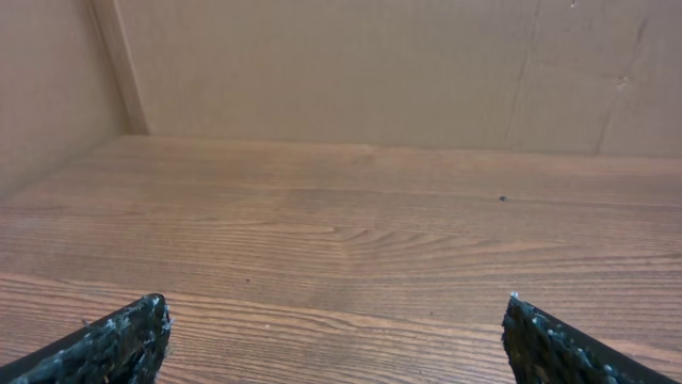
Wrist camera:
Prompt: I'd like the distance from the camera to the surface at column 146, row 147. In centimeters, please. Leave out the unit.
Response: 63.1

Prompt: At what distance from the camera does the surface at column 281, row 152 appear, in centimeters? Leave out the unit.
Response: 59.9

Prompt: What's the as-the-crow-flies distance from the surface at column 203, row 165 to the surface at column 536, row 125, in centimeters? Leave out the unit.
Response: 54.9

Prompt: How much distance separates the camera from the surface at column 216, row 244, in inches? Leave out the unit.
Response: 15.2

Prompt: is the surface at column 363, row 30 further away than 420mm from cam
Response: Yes

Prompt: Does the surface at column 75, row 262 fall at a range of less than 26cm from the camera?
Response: No

